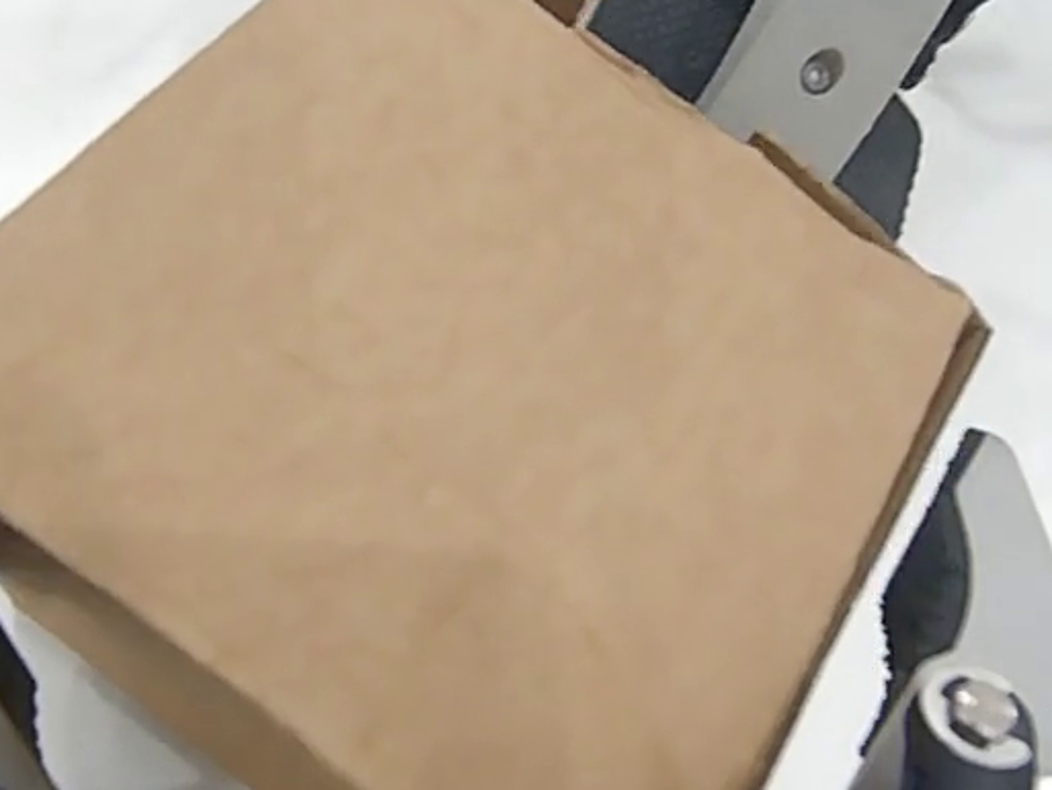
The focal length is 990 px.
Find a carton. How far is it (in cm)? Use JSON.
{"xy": [431, 448], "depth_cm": 9.2}
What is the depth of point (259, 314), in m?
0.094
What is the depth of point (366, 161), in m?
0.101
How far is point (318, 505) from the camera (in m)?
0.089
